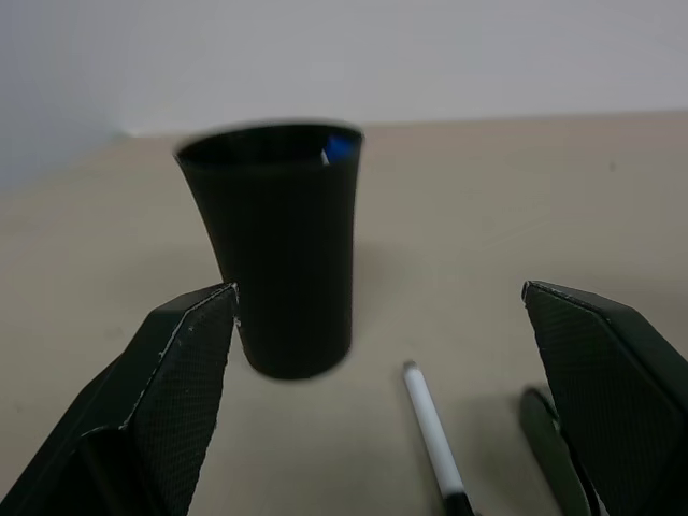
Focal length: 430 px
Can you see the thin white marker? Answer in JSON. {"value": true}
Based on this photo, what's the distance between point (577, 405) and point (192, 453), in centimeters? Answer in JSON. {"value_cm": 7.1}
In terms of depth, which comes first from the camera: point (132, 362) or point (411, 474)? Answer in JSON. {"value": "point (132, 362)"}
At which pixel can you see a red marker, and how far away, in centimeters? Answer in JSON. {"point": null, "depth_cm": null}
